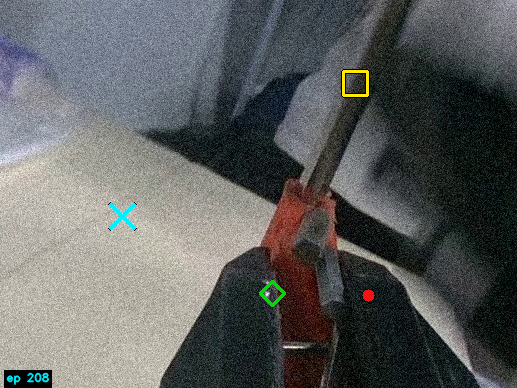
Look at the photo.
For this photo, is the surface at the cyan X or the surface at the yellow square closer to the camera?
surface at the yellow square
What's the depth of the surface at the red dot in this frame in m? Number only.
0.075
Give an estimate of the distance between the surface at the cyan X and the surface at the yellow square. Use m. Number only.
0.436
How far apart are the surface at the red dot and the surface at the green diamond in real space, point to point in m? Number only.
0.014
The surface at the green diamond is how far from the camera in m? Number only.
0.075
